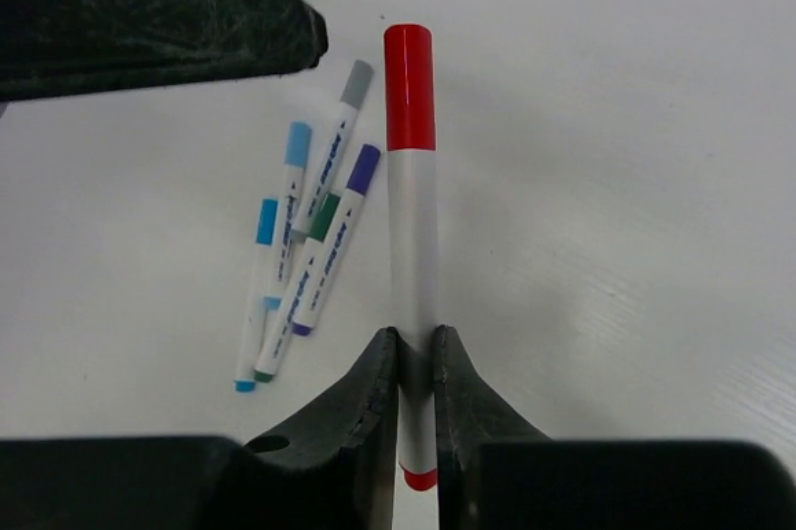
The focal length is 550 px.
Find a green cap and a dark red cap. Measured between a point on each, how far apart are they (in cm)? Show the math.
Green cap: pixel (323, 217), depth ~ 32.8 cm
Dark red cap: pixel (406, 40), depth ~ 13.5 cm
Gap across the image ~ 6.6 cm
Depth gap = 32.8 - 13.5 = 19.3 cm
Total distance = sqrt(gap across the image**2 + depth gap**2) = sqrt(6.6**2 + 19.3**2) = 20.4 cm
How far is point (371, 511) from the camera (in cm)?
6.3
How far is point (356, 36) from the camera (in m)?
0.358
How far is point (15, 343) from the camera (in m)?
0.415
